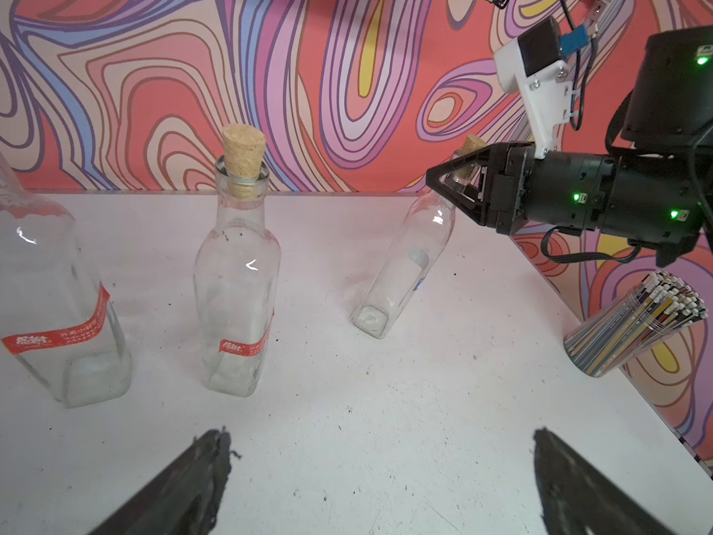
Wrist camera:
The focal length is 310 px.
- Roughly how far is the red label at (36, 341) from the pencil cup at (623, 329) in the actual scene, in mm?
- About 691 millimeters
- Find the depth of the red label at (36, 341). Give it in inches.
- About 8.4 inches
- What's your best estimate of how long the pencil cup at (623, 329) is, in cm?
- About 14.7 centimeters
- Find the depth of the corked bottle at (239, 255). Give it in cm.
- About 21.0 centimeters
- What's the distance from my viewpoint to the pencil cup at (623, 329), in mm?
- About 494 millimeters
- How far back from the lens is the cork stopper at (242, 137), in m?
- About 0.168 meters
